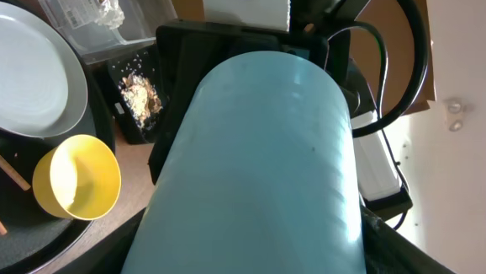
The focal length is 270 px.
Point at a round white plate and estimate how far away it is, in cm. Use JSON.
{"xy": [35, 83], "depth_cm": 39.1}
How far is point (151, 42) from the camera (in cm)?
65.4
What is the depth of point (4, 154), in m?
0.328
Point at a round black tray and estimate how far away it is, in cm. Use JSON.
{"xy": [40, 236], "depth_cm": 34.3}
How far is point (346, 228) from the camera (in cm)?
7.2
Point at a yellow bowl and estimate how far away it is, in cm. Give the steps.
Position in the image: (76, 177)
Edge pixels: (76, 136), (76, 218)
Size in pixels = 218 − 136 = 82 px
Physical size ≈ 11.3 cm
Depth = focal length × physical size ÷ size in pixels = 270 × 11.3 ÷ 82 = 37.2 cm
